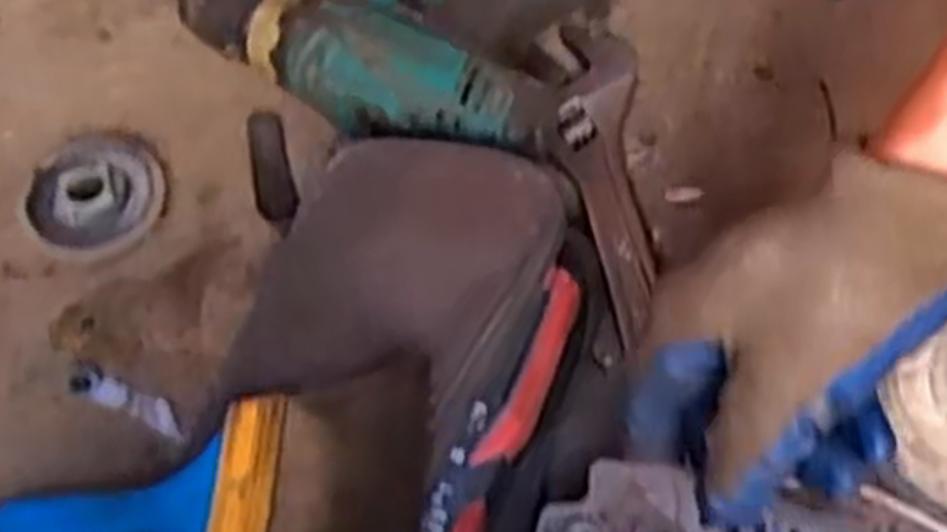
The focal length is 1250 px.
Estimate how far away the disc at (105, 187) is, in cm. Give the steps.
Opposite edges: (24, 195), (169, 195)
Real size ≈ 6.4 cm
Size in the image = 169 − 24 = 145 px
Depth = focal length × real size / size in the image = 1250 × 6.4 / 145 = 55.2 cm
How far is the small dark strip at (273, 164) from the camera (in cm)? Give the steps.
Opposite edges: (258, 110), (283, 232)
Real size ≈ 5.6 cm
Size in the image = √((283 − 258)² + (232 − 110)²) = 125 px
Depth = focal length × real size / size in the image = 1250 × 5.6 / 125 = 56.0 cm
